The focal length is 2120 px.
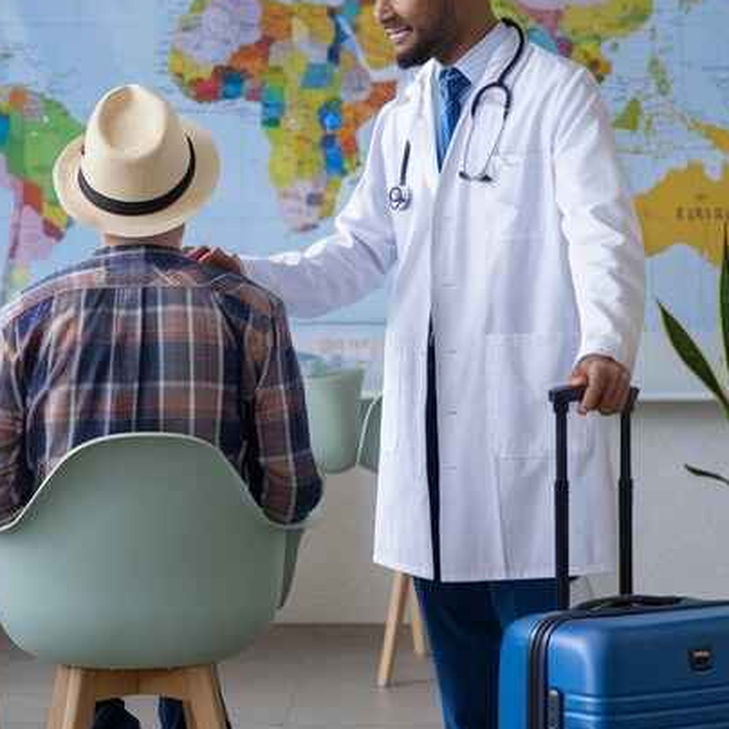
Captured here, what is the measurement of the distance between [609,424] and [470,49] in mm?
2645

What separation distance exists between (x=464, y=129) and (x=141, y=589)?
3.06 ft

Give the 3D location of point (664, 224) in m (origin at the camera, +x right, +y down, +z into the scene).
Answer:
(0.87, -0.41, 6.24)

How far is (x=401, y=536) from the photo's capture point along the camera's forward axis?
3534 mm

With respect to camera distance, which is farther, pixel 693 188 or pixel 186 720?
pixel 693 188

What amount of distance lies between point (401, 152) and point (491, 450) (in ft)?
1.79

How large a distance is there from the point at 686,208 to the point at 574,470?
2895 mm

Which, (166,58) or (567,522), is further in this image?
(166,58)

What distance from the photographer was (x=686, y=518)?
21.0 ft

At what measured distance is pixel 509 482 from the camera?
3.47 m

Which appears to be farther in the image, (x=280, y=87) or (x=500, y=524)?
(x=280, y=87)

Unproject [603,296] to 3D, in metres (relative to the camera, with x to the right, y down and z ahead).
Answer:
(0.37, -0.10, 3.29)

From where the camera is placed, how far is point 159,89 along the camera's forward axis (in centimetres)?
626

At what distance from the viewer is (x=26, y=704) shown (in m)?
5.27

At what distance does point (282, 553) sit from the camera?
11.0 feet

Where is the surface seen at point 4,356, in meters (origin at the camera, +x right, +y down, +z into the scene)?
(-0.56, -0.01, 3.28)

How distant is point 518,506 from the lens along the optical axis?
3.47 m

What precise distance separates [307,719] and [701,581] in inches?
67.6

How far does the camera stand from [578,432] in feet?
11.4

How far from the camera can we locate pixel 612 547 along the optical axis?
3.51 metres

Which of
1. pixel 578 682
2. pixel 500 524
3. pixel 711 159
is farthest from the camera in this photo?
pixel 711 159

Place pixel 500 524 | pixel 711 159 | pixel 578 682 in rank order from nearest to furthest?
pixel 578 682 < pixel 500 524 < pixel 711 159

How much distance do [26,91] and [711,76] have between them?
2002mm
